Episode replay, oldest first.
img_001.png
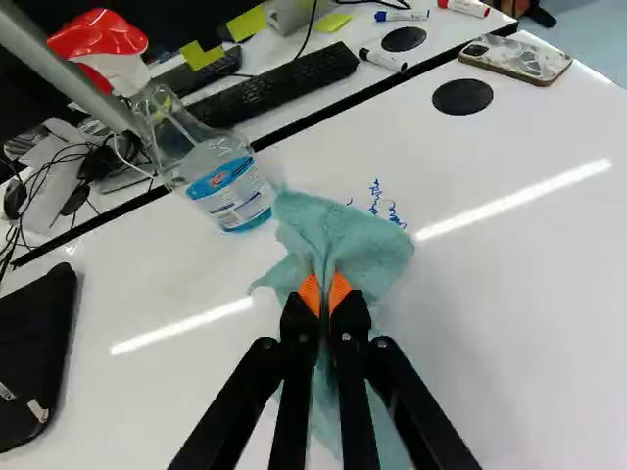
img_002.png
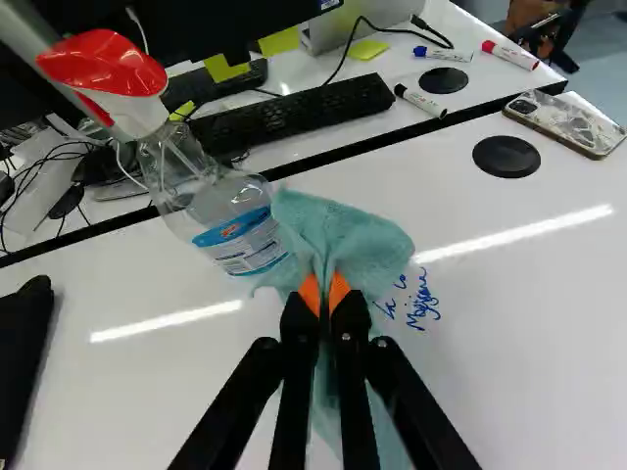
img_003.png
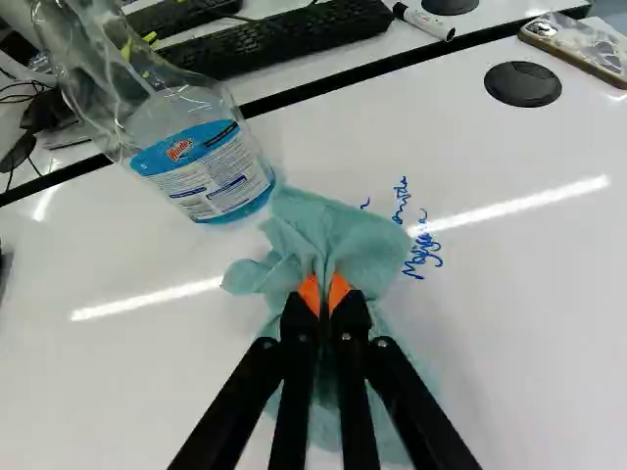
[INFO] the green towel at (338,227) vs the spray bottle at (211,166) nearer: The green towel.
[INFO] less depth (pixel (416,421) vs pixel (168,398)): Pixel (416,421).
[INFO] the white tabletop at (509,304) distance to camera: 203 mm.
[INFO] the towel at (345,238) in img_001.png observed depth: 172 mm.
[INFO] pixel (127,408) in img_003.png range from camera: 218 mm.
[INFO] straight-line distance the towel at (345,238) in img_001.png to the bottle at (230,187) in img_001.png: 197 mm.
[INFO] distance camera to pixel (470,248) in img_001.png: 280 mm.
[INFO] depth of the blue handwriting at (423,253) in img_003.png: 232 mm.
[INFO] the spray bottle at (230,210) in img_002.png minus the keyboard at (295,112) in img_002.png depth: -214 mm.
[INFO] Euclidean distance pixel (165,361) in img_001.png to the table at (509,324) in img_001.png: 423 mm.
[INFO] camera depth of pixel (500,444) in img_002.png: 206 mm.
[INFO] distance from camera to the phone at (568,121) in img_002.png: 348 mm.
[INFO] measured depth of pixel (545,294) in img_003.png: 201 mm.
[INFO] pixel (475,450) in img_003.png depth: 168 mm.
